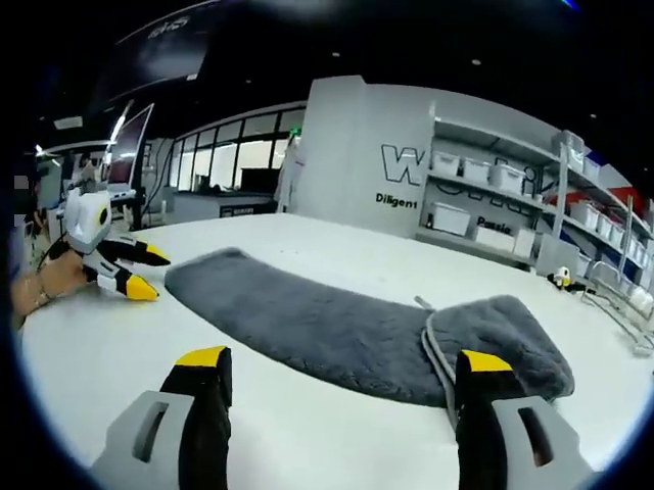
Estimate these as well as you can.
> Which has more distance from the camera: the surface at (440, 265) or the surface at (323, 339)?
the surface at (440, 265)
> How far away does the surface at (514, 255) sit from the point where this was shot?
5.3 ft
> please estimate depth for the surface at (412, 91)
6.9 ft
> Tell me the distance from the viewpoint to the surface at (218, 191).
7.4 ft
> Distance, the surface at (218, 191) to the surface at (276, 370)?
8.7 ft
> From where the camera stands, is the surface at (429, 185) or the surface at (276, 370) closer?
the surface at (276, 370)
